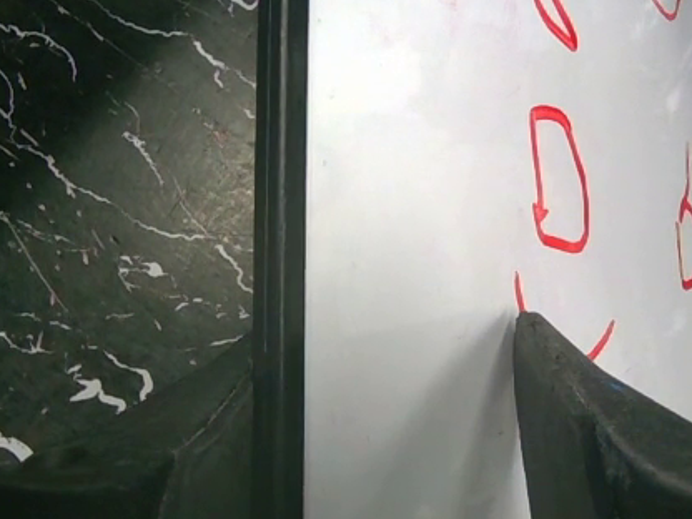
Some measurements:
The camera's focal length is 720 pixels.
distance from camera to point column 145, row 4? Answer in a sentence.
Relative to the camera, point column 145, row 4 sits at a depth of 31.7 cm.
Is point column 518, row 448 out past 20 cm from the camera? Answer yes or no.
No.
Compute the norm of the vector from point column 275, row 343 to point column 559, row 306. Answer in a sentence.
Going straight from point column 275, row 343 to point column 559, row 306 covers 8.2 cm.
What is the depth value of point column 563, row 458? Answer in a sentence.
From the viewpoint of this photo, point column 563, row 458 is 9.5 cm away.
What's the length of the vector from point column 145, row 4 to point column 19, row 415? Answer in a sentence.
From point column 145, row 4 to point column 19, row 415 it is 18.1 cm.
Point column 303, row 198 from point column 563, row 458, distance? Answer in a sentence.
Point column 303, row 198 and point column 563, row 458 are 5.1 cm apart.
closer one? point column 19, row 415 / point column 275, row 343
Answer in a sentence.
For point column 19, row 415 versus point column 275, row 343, closer to the camera is point column 275, row 343.
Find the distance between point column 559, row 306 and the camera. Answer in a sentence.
From the look of it, point column 559, row 306 is 16.1 cm from the camera.
